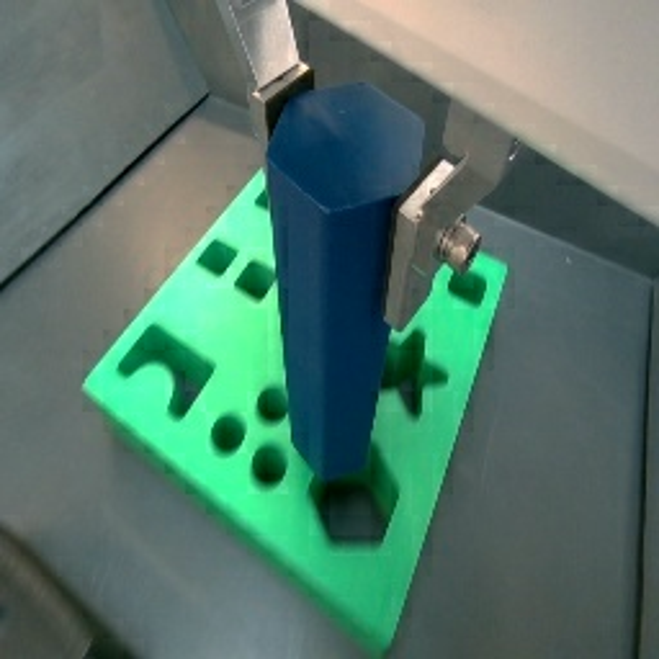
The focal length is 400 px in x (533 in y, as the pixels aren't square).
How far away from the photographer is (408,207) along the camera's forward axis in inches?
4.38

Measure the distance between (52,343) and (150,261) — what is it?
0.337ft

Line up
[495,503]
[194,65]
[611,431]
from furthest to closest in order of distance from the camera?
[194,65], [611,431], [495,503]

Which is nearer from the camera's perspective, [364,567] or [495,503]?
[364,567]

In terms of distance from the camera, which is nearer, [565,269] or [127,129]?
[565,269]

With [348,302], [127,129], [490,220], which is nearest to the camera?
[348,302]

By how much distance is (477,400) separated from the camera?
0.33m

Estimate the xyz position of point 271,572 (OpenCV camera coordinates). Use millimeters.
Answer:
(-33, 121, 265)

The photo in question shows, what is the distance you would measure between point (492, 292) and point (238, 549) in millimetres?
237

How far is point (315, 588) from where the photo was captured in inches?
8.57

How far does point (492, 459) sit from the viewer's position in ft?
0.99

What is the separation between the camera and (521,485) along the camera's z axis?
292mm

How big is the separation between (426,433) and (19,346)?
35.1 cm

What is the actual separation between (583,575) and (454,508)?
0.09m

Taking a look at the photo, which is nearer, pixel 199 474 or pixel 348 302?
pixel 348 302

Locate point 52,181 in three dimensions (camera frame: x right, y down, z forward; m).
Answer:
(-0.284, -0.117, 0.420)

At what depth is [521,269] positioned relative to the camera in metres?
0.39

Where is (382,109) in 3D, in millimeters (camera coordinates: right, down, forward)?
(20, -55, 132)

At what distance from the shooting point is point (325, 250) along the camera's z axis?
119 millimetres

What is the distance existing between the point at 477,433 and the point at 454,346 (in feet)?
0.20

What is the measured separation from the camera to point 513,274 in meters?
0.39

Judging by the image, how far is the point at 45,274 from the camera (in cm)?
39.4

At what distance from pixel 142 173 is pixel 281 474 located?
0.34m
